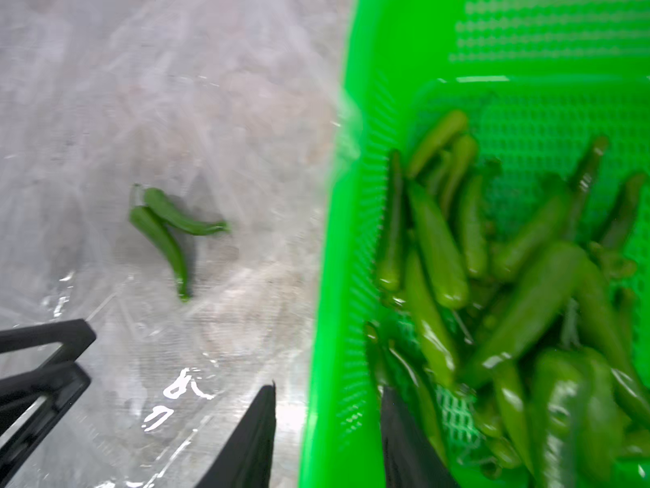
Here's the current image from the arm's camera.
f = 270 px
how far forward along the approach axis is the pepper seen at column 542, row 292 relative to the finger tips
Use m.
0.057
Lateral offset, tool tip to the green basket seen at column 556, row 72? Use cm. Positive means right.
17.3
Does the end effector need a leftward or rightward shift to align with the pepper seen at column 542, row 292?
right
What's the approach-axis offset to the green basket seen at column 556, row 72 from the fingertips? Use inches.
7.4
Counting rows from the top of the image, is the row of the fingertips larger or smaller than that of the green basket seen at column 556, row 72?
larger
